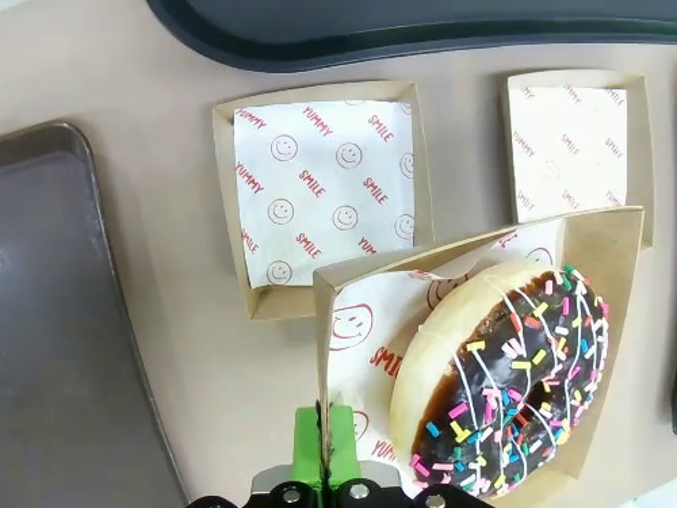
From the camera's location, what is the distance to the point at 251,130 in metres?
0.32

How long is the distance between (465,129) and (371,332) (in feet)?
0.81

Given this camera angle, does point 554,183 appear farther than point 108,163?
Yes

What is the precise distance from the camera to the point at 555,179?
1.199 ft

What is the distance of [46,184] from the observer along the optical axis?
30.7 centimetres

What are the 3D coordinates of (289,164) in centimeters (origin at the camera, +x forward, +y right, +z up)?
(33.2, -3.4, 6.1)

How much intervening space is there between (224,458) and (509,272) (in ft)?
1.04

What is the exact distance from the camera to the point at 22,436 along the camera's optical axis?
34.8 centimetres

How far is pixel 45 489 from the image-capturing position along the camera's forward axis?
0.36 meters

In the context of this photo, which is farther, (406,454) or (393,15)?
(393,15)

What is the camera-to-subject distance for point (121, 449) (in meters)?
0.36

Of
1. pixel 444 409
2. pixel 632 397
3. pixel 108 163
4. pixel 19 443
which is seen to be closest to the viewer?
pixel 444 409

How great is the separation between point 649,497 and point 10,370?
903 millimetres

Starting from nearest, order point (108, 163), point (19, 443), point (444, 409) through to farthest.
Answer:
point (444, 409) → point (108, 163) → point (19, 443)

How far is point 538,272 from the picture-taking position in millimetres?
155

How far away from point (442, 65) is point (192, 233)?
0.21 m

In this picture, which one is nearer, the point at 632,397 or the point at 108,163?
the point at 108,163

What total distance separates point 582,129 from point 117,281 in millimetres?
379

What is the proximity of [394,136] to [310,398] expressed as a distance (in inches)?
8.28

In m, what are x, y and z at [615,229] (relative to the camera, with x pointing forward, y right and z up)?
(0.175, 0.110, 0.011)

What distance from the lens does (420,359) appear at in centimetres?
14.7

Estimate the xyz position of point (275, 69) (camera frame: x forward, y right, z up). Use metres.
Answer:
(0.316, -0.042, 0.125)

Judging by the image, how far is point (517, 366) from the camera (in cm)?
14.8
